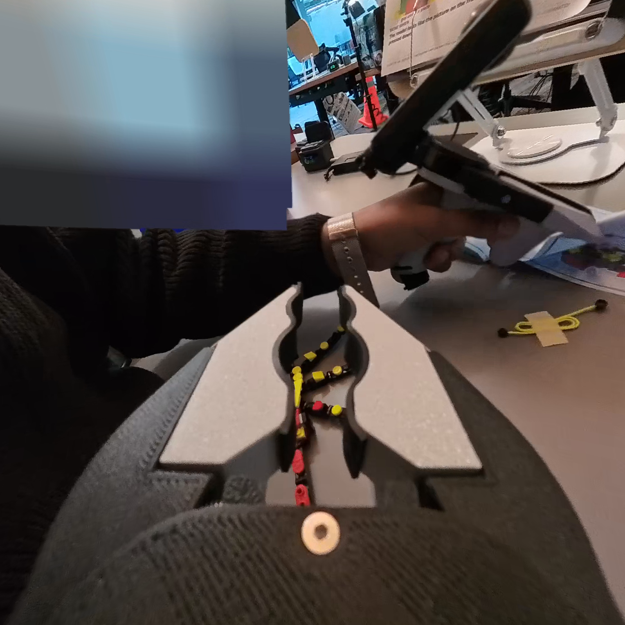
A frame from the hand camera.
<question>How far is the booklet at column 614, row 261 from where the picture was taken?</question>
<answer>0.246 m</answer>
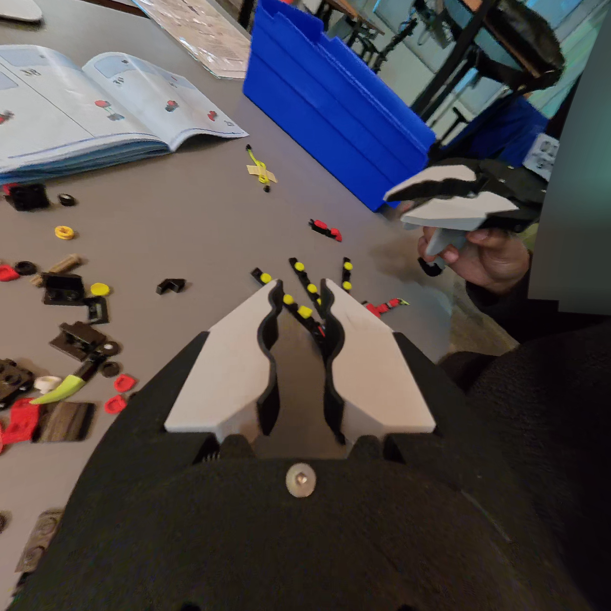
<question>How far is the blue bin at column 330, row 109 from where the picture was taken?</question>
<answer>0.339 m</answer>
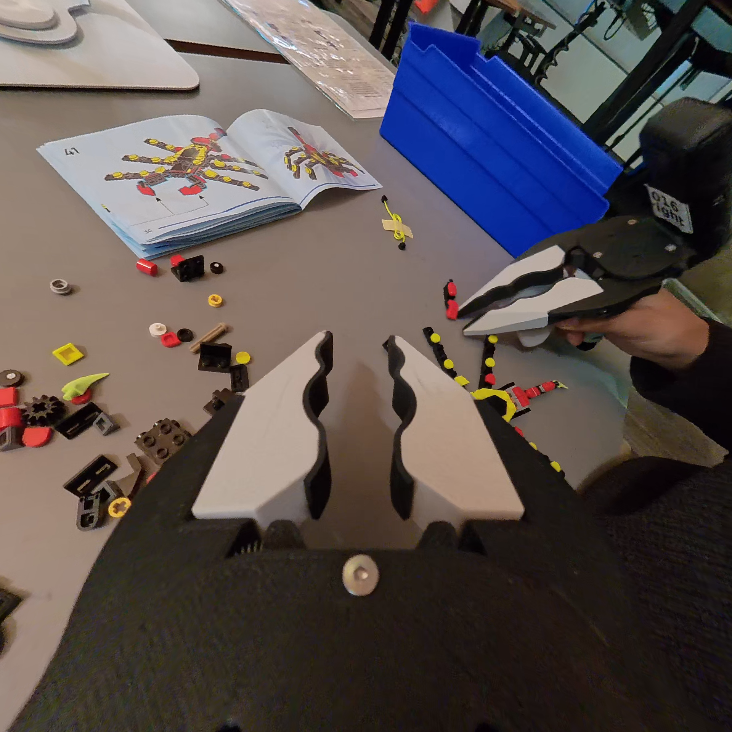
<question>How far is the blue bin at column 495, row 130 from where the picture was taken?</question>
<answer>0.324 m</answer>
